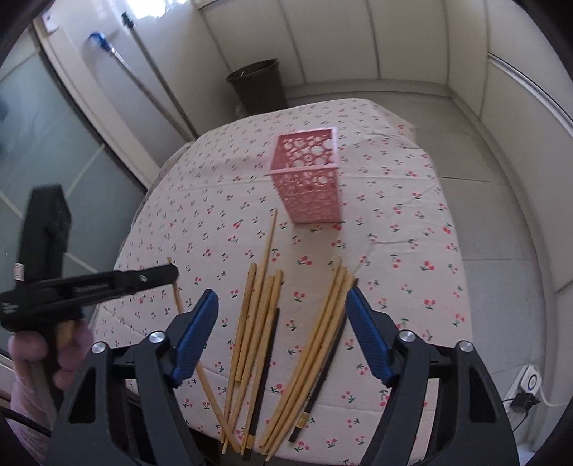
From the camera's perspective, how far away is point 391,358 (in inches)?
2.53

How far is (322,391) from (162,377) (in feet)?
0.62

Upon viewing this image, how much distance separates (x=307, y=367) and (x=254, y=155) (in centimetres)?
36.9

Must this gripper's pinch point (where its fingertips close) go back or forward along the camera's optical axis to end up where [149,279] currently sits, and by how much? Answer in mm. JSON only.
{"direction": "forward", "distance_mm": 36}

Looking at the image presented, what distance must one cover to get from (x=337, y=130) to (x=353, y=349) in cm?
37.1

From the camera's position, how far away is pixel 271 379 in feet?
0.67

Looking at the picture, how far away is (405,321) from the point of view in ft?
0.64

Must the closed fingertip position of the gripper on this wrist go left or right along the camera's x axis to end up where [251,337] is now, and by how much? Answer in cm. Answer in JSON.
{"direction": "left", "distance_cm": 3.8}

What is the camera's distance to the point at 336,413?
0.17m

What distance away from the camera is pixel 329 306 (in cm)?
22.7

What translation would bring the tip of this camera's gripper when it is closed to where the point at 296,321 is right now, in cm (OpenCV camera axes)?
(1.5, 5.7, 10.4)

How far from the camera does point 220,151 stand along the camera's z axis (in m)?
0.46

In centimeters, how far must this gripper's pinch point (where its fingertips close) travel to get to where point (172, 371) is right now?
8.1

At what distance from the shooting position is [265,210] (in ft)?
1.09

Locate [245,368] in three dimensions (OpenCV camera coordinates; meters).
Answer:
(-0.042, 0.149, 0.216)

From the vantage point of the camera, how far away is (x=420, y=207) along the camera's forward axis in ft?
0.84

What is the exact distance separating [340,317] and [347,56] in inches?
46.01

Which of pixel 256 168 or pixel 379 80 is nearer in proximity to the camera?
pixel 256 168

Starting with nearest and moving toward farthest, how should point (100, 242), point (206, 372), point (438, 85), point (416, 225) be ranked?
point (206, 372)
point (416, 225)
point (100, 242)
point (438, 85)

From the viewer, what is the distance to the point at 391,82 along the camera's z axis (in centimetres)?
85.4

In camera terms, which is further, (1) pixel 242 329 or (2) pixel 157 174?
(2) pixel 157 174

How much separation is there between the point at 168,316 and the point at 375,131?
0.47 m

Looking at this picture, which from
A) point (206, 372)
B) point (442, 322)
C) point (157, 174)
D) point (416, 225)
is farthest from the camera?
point (157, 174)

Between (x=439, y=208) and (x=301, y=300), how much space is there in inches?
8.88

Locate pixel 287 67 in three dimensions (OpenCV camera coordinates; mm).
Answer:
(27, -891, 913)

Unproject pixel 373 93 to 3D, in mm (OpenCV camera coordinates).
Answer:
(492, -778, 940)
